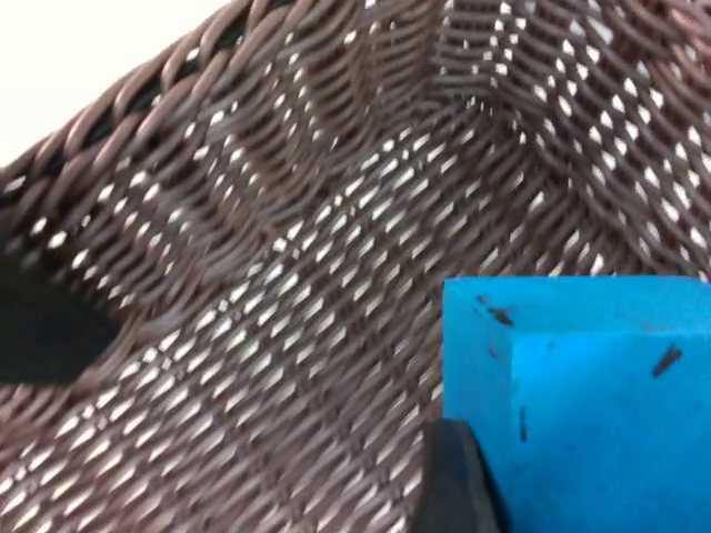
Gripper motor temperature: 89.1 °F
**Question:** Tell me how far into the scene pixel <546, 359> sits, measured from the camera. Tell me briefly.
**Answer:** Around 83 mm.

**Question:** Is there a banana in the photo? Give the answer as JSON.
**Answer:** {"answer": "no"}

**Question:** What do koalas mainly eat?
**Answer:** Eucalyptus leaves

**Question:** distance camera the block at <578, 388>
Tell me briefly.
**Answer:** 84 mm from the camera.

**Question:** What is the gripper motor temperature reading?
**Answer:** 89.1 °F

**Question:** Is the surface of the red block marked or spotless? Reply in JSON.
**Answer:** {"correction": "the block is blue, not red", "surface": "marked"}

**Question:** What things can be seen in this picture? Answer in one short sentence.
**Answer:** A brown woven basket, a blue block with dark marks, and black gripper fingers are in view.

